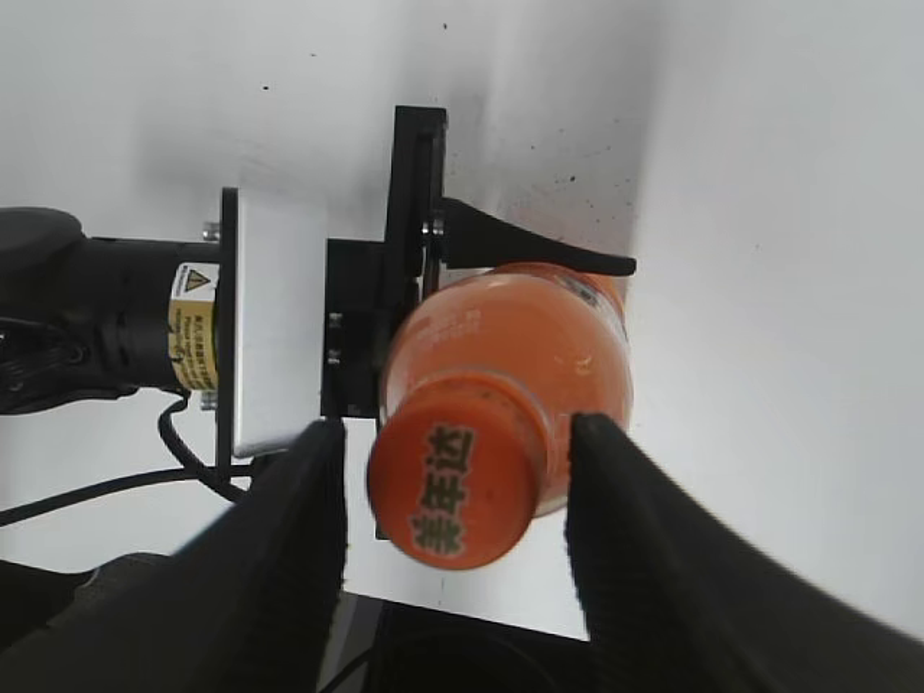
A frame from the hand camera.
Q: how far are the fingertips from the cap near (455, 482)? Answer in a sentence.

The Euclidean distance from the gripper fingertips to the cap near (455, 482) is 0.013 meters.

